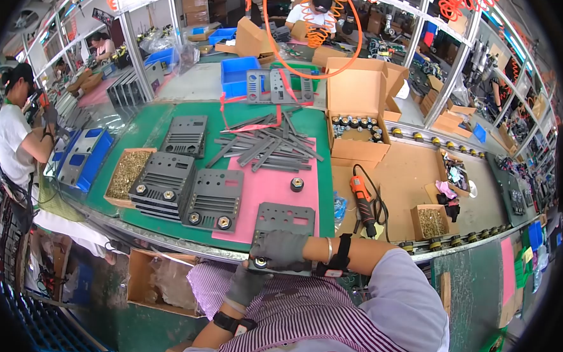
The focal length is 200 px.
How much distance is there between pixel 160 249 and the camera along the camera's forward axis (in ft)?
2.218

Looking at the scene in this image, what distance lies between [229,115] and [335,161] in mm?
447

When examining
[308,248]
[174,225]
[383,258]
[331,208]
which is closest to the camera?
[383,258]

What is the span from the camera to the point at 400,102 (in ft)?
3.157

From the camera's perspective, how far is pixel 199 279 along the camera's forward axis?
51.6 centimetres

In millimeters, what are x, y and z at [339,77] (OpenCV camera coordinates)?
(215, -359, 630)

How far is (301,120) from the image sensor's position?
75.0cm

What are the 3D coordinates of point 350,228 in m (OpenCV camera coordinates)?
(0.221, 0.170, 0.586)

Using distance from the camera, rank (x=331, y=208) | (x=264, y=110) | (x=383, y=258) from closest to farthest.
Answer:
(x=383, y=258) → (x=331, y=208) → (x=264, y=110)

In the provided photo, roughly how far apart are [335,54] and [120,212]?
1.311m

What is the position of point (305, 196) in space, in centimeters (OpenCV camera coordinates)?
(6.8, 5.9, 55.9)

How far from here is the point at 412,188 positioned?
0.700 metres

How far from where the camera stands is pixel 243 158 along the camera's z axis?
1.976ft

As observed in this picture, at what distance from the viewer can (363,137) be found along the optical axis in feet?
2.214

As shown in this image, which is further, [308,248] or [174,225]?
[174,225]

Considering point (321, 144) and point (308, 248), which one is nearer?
point (308, 248)

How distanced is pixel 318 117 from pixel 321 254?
58.9cm

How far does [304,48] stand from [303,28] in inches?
11.50

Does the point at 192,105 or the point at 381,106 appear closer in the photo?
the point at 381,106

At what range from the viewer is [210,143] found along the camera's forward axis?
65.4cm

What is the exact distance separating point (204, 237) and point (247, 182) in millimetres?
206

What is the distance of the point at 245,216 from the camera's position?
504 mm

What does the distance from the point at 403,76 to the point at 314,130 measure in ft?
1.704
